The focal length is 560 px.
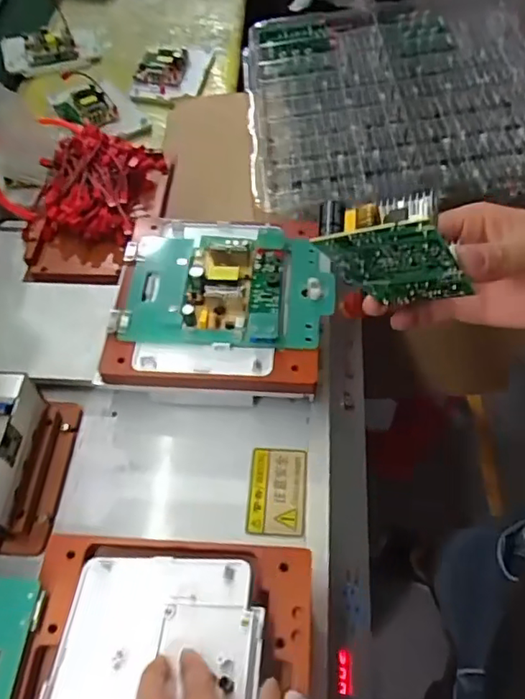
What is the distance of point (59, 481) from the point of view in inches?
20.46

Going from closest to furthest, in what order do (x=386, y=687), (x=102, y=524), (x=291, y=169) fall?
(x=102, y=524), (x=291, y=169), (x=386, y=687)

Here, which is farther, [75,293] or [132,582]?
[75,293]

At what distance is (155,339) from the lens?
1.729ft

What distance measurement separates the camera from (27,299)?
61.7 cm

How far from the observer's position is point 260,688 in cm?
36.0

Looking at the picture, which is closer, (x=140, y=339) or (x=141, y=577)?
(x=141, y=577)

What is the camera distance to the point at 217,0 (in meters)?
1.288

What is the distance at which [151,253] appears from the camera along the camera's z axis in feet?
1.904

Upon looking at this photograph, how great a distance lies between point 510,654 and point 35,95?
1145 millimetres

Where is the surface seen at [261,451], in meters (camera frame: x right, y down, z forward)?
(-0.001, 0.096, 0.533)

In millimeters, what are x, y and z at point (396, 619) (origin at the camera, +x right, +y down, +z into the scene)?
(295, 597, 1247)

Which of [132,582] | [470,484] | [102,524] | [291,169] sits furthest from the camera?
[470,484]

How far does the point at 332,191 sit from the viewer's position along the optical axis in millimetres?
675

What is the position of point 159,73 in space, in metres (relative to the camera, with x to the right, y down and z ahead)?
(-0.195, -0.525, 1.075)

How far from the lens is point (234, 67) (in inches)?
45.91

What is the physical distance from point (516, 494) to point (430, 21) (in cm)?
107.5

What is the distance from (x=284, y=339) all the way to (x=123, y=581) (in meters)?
0.238

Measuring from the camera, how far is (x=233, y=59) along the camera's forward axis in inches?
46.38

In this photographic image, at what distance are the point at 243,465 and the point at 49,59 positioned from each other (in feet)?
3.231

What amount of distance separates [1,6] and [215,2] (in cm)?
46.7

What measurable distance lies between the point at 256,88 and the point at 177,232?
0.993 feet

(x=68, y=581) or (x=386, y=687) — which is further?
(x=386, y=687)
